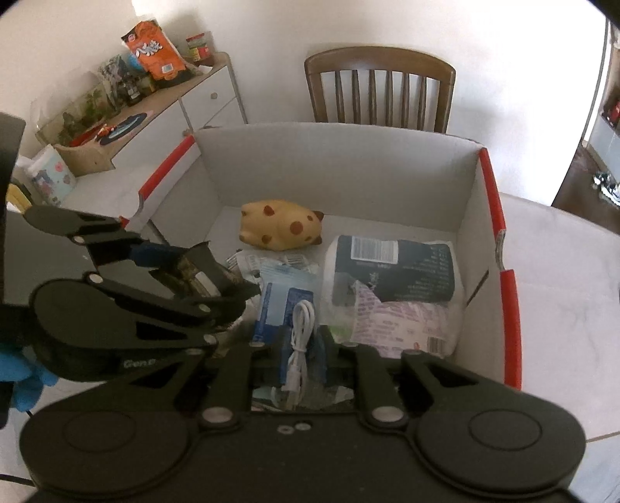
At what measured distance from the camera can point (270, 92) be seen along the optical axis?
2.972 ft

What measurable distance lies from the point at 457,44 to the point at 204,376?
976mm

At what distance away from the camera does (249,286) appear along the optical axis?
200 mm

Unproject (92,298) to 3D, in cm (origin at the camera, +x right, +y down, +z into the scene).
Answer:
(-8.9, 1.5, 9.7)

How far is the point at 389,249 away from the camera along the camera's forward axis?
191 mm

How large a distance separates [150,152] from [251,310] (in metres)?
0.61

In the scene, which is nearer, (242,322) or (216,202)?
(242,322)

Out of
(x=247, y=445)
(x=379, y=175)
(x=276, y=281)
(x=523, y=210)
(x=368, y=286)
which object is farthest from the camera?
(x=523, y=210)

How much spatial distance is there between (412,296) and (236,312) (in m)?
0.12

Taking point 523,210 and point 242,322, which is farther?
point 523,210

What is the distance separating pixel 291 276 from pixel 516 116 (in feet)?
3.27

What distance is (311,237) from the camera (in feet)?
0.85

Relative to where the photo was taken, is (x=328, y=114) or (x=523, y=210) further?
(x=328, y=114)

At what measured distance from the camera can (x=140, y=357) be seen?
0.302 feet

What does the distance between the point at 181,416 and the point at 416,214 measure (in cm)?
26.7

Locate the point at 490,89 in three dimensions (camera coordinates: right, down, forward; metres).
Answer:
(0.596, -0.557, 0.647)

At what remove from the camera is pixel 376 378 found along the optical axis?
72 mm

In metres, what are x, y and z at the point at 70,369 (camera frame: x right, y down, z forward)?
(-0.081, 0.037, 0.071)

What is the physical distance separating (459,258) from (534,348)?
114mm

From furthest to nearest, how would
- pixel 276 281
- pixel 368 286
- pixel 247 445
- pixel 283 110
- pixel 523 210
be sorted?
pixel 283 110 > pixel 523 210 > pixel 276 281 > pixel 368 286 > pixel 247 445

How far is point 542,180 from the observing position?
0.81m

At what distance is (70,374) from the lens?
0.234 feet

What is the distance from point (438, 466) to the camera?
3.9 cm
